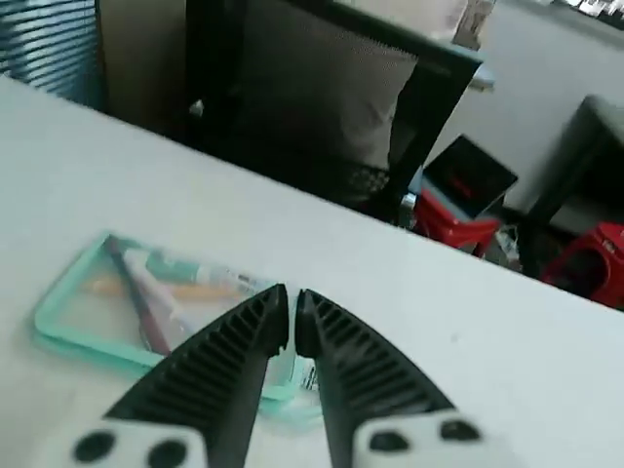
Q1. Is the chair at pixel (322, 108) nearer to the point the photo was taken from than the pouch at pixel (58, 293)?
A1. No

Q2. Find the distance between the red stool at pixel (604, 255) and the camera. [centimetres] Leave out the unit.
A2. 170.4

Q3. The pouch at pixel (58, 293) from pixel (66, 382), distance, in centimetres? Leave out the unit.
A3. 8.3

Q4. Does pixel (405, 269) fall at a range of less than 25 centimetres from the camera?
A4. No

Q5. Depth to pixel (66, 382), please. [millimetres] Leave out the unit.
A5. 322

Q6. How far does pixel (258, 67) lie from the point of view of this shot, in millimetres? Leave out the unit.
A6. 823

